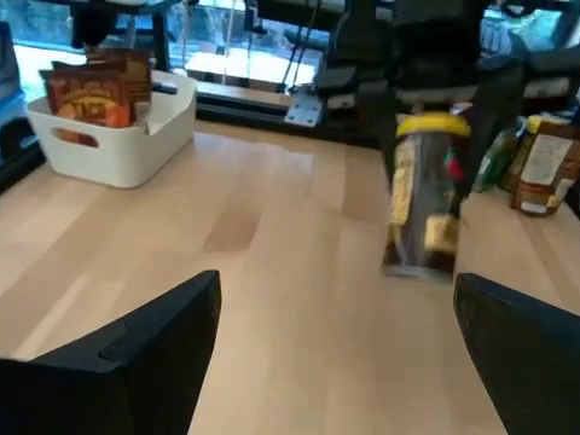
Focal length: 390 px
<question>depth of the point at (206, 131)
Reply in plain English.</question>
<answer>From the viewpoint of this photo, the point at (206, 131) is 24.3 inches away.</answer>
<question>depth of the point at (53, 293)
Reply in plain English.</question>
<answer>From the viewpoint of this photo, the point at (53, 293) is 13.3 inches away.</answer>
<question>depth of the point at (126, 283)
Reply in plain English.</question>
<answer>From the viewpoint of this photo, the point at (126, 283) is 14.0 inches away.</answer>
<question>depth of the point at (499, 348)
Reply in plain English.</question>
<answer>From the viewpoint of this photo, the point at (499, 348) is 3.3 inches away.</answer>
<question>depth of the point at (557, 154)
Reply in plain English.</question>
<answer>From the viewpoint of this photo, the point at (557, 154) is 19.0 inches away.</answer>
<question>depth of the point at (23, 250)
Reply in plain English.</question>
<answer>From the viewpoint of this photo, the point at (23, 250) is 14.7 inches away.</answer>
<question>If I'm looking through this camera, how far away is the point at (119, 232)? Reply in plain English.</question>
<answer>From the viewpoint of this photo, the point at (119, 232) is 16.2 inches away.</answer>
